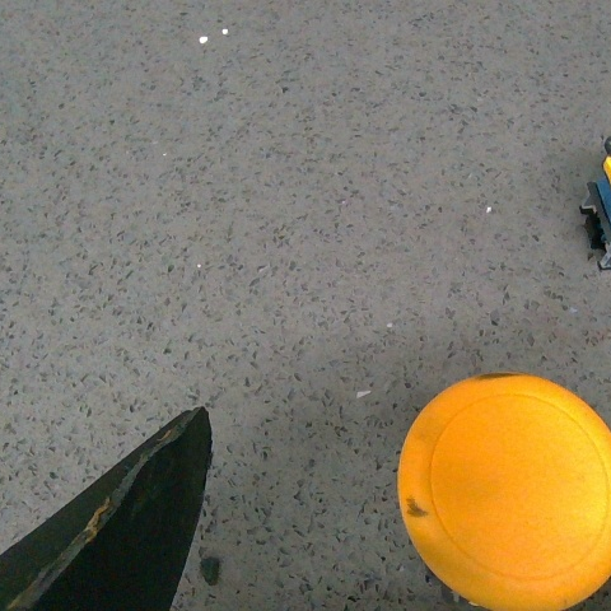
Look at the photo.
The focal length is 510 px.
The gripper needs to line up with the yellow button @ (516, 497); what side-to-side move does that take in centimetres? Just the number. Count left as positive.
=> -1.6
